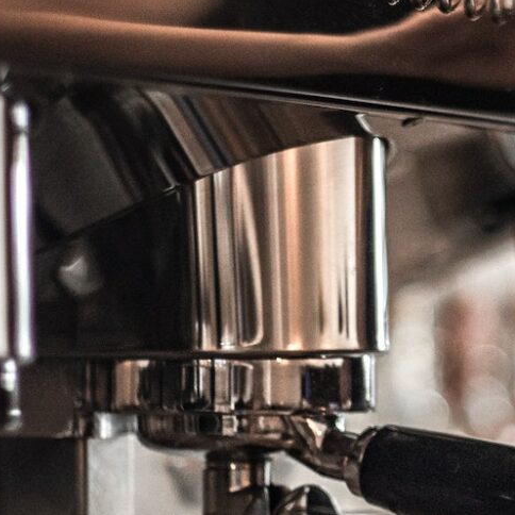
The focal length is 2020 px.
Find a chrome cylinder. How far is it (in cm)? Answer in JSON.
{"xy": [294, 253], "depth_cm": 66.3}
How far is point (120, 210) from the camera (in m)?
0.67
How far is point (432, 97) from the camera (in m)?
0.67
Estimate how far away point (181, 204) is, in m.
0.67
